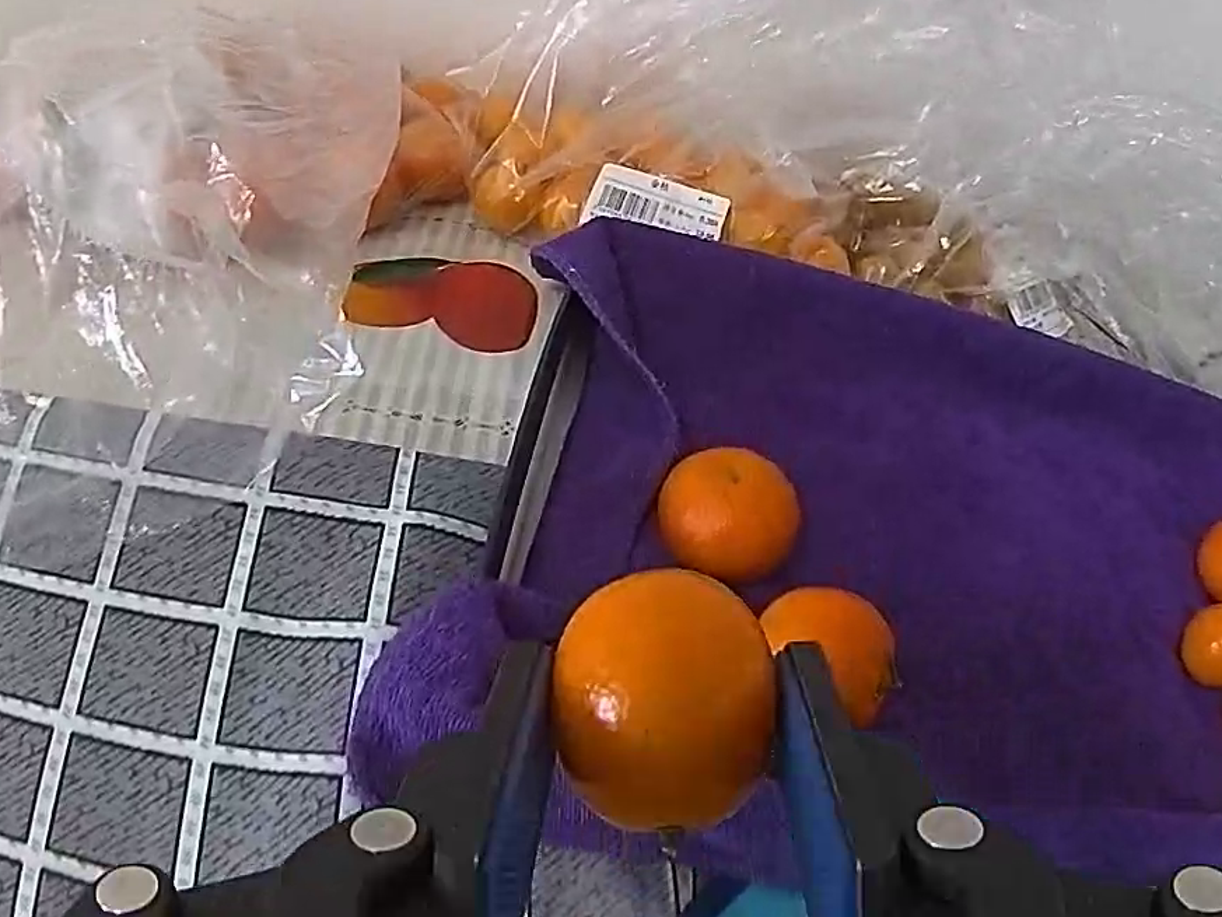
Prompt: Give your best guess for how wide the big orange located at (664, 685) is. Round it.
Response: Something like 0.03 meters.

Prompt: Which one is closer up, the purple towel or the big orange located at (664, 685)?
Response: The nearer one is the big orange.

